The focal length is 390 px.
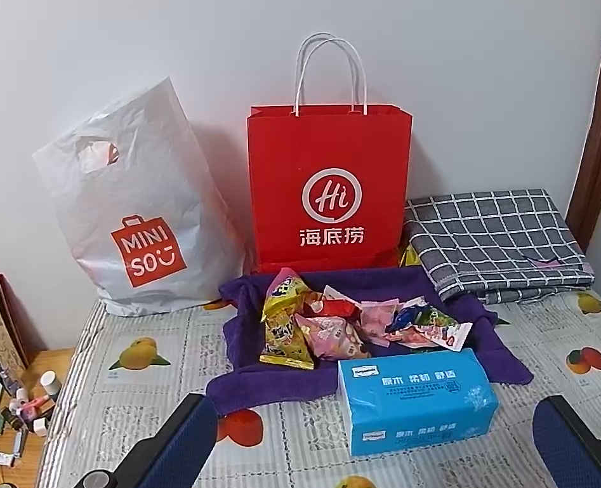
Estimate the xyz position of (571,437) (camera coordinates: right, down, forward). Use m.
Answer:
(0.066, 0.047, 0.070)

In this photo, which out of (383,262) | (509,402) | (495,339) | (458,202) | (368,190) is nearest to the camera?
(509,402)

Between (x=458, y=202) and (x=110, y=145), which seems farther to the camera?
(x=458, y=202)

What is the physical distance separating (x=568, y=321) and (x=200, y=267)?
1.896ft

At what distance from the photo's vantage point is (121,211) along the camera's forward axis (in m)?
0.49

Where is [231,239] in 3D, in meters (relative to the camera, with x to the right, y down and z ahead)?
(-0.104, -0.008, 0.586)

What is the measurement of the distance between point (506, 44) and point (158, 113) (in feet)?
1.87

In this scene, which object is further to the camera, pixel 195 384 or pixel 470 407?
pixel 195 384

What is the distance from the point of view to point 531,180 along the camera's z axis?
27.62 inches

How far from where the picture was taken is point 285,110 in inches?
22.97

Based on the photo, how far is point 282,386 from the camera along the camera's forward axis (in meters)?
0.41

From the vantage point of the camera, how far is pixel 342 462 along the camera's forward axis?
0.35m

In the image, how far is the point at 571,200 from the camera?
73.1cm

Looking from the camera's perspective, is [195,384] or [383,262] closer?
[195,384]

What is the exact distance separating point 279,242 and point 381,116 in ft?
0.77

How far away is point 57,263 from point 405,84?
28.17 inches

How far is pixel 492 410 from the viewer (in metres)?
0.34

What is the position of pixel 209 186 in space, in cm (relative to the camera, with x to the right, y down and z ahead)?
(-13.2, -8.3, 54.8)

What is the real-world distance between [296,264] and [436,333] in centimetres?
24.8

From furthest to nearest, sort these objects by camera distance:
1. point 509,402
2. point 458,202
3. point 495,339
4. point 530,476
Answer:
point 458,202, point 495,339, point 509,402, point 530,476

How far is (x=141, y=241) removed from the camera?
521 millimetres

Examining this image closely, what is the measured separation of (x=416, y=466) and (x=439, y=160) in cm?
52.2

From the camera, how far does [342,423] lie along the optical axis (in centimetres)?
39.1
